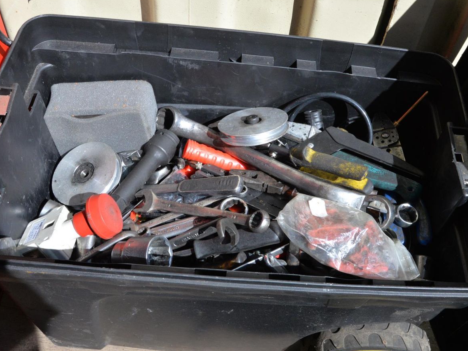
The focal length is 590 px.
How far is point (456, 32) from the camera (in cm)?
86.5
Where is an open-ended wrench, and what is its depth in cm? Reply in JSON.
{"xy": [209, 212], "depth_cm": 68.7}
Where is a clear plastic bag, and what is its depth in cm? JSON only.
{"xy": [345, 239], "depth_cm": 66.5}
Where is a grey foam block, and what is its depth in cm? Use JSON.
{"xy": [101, 113], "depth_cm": 72.9}
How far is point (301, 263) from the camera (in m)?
0.679
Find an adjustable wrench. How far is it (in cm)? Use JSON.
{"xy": [203, 186], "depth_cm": 70.0}
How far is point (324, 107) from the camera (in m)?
0.838
